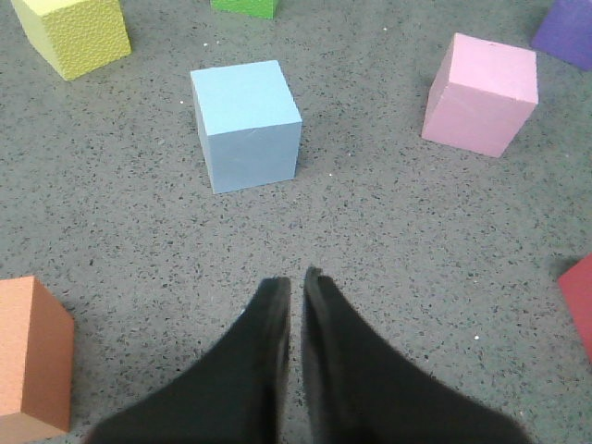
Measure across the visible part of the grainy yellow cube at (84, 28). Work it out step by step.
True size ≈ 8.2 cm
Edge pixels: (30, 42), (123, 19)
Size in the image = √((123 - 30)² + (42 - 19)²) = 96 px
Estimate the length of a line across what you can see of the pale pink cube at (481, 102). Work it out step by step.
True size ≈ 8.1 cm
Edge pixels: (470, 150), (497, 43)
Size in the image = √((497 - 470)² + (150 - 43)²) = 110 px
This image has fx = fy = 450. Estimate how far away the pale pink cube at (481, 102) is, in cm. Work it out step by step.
Depth = focal length · true size / size in the image = 450 · 8.1 / 110 = 33.1 cm
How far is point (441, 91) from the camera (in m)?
0.334
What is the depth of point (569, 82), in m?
0.422
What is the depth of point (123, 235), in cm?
29.5
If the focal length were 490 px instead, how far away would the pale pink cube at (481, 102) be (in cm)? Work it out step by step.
Depth = focal length · true size / size in the image = 490 · 8.1 / 110 = 36.1 cm
